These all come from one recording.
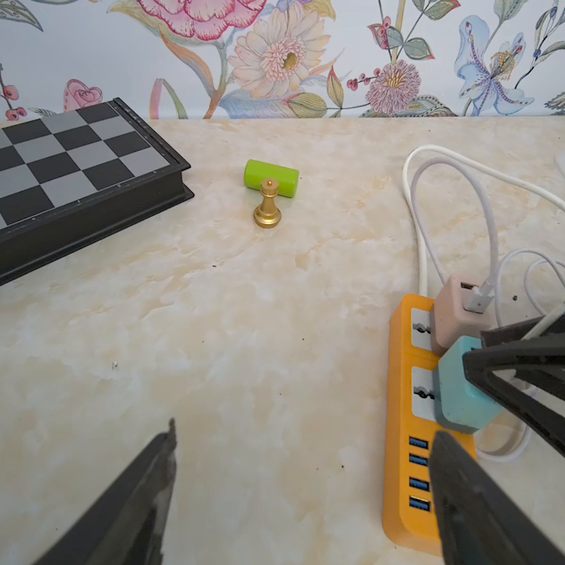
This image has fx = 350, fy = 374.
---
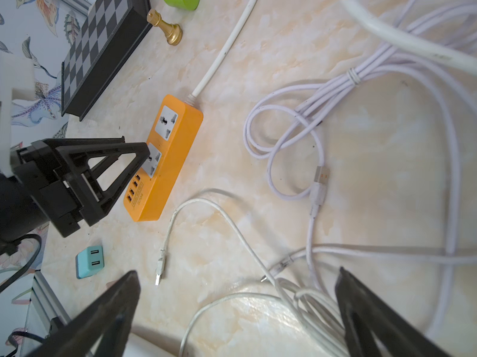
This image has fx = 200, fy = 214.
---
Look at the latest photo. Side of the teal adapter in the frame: left.
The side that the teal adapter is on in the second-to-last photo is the right.
